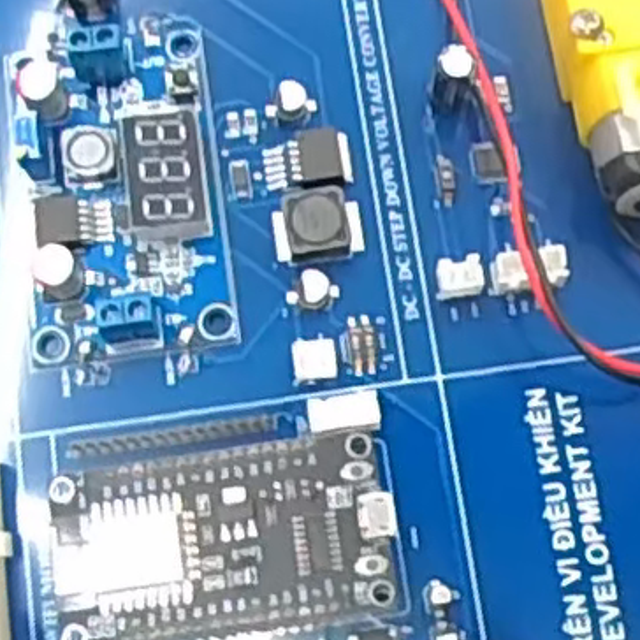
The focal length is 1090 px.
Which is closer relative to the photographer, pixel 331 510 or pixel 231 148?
pixel 331 510

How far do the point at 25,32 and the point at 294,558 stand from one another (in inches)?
4.76

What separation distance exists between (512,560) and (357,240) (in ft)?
0.221

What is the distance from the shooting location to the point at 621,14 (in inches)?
7.95

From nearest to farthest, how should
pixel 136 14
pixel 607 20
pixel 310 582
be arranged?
pixel 310 582 < pixel 607 20 < pixel 136 14

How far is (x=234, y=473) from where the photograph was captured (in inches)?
7.39

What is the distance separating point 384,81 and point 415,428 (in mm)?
71

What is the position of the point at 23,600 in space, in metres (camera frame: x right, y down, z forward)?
(-0.054, 0.051, 0.195)

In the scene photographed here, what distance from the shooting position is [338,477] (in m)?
0.187

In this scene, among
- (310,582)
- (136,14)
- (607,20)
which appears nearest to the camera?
(310,582)

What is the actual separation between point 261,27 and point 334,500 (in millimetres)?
98

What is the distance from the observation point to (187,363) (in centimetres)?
20.7

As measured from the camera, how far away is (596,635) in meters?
0.192

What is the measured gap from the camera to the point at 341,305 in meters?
0.209

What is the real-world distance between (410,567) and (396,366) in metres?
0.037

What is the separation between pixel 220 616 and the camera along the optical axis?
0.592ft

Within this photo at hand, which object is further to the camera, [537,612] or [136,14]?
[136,14]

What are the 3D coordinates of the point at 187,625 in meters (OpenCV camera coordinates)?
(-0.022, 0.051, 0.180)

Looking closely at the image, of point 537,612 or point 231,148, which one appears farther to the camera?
point 231,148

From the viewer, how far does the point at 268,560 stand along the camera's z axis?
0.601ft

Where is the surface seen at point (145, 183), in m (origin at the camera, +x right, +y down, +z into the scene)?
(-0.033, -0.026, 0.207)

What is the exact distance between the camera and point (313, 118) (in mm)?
218

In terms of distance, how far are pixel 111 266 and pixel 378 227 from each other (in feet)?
0.171
